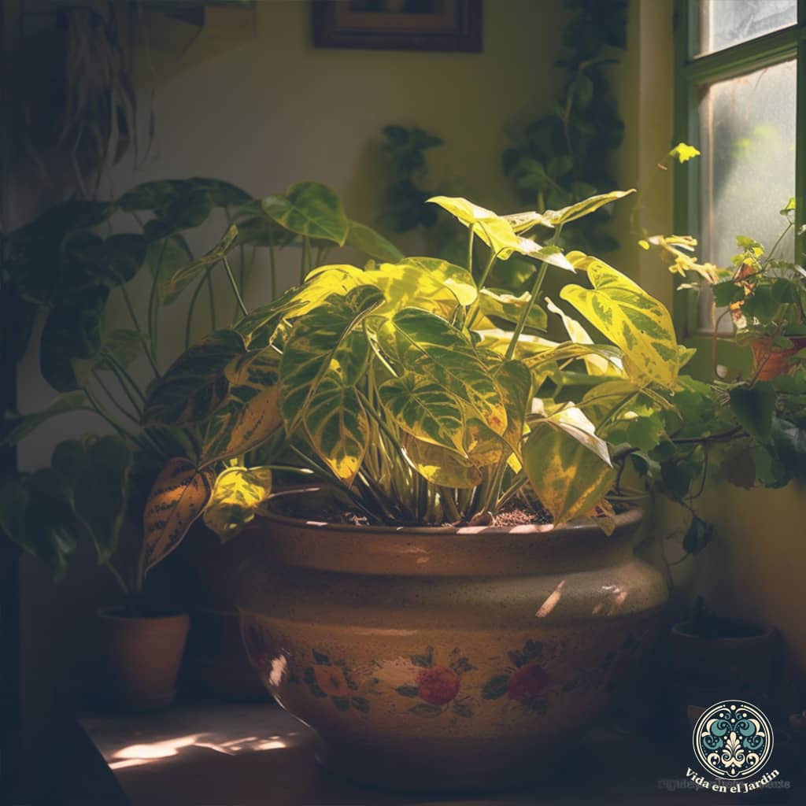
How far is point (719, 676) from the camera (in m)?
1.276
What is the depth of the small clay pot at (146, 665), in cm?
154.6
